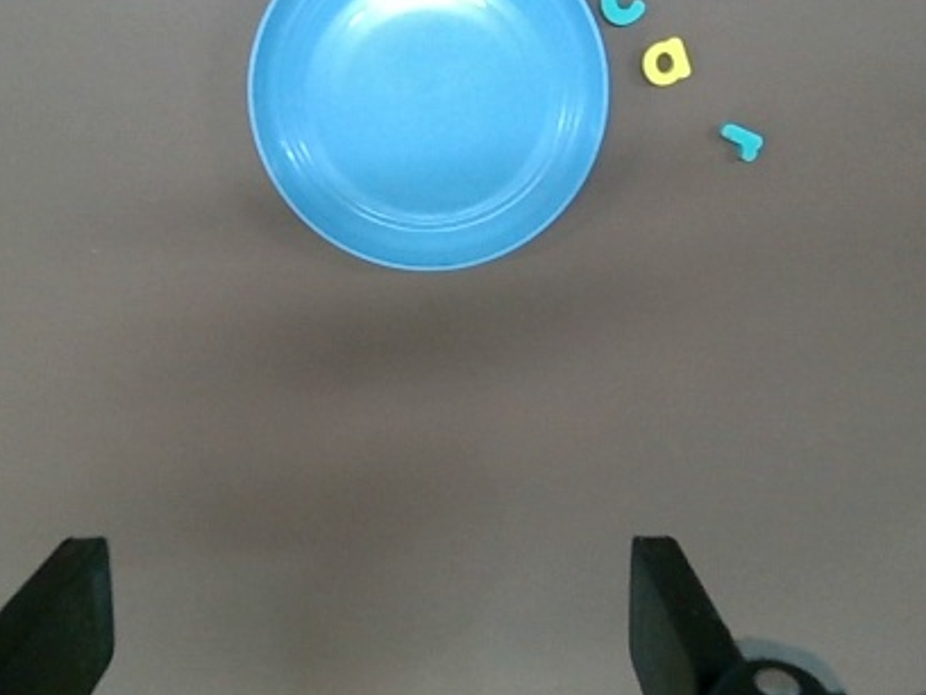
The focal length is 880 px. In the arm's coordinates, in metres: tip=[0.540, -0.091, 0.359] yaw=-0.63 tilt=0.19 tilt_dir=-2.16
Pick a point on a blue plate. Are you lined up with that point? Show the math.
Blue plate: pixel (427, 89)
Where the gripper would land: (406, 162)
Gap right in the picture ≈ 0.014 m
Gap up in the picture ≈ 0.041 m
Picture right, in the arm's axes = (cos(yaw), sin(yaw)) = (cos(-0.63), sin(-0.63)) = (0.808, -0.589)
Picture up, in the arm's axes = (-sin(yaw), cos(yaw)) = (0.589, 0.808)
Move = gap right · picture right + gap up · picture up = 0.014 · (0.808, -0.589) + 0.041 · (0.589, 0.808) = (0.035, 0.025) m
Target = tip + move = (0.540, -0.091) + (0.035, 0.025) = (0.575, -0.066) m
Distance to move = √(0.035² + 0.025²) = 0.043 m
Lined up (within 0.02 m)? 0.043 ≥ 0.02, so no
